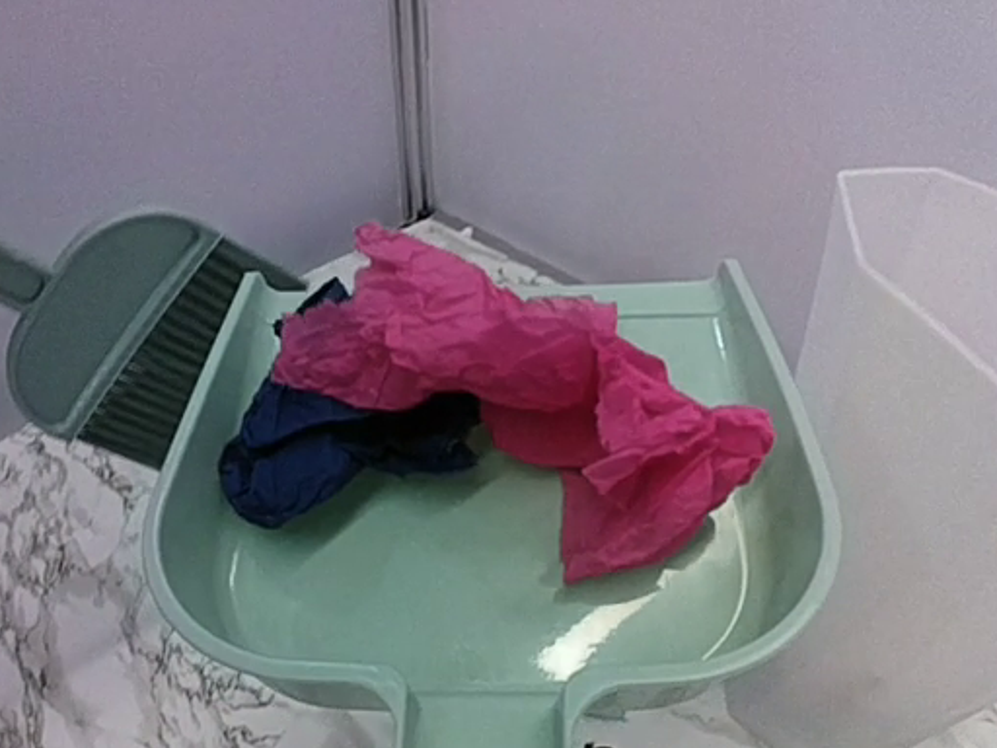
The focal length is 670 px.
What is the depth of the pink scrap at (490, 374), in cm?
14.3
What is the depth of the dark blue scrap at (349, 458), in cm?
15.9
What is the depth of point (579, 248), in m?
0.69
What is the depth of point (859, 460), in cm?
20.8
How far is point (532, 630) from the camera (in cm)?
13.5
